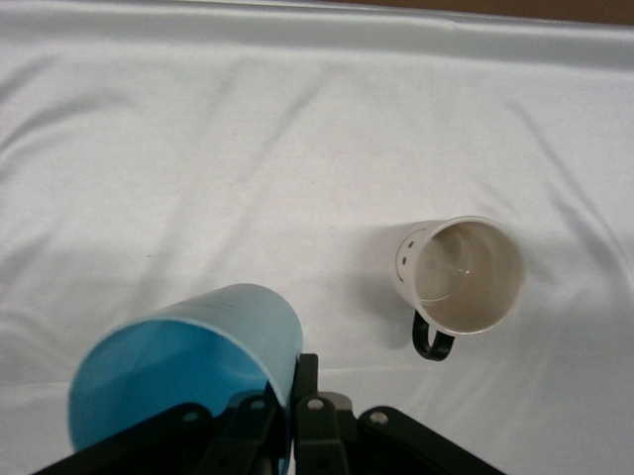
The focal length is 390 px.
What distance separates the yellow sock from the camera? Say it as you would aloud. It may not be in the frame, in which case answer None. None
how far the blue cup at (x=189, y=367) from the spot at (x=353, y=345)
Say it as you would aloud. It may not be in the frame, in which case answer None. nine inches
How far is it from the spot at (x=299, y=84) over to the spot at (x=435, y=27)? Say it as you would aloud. six inches
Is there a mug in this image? yes
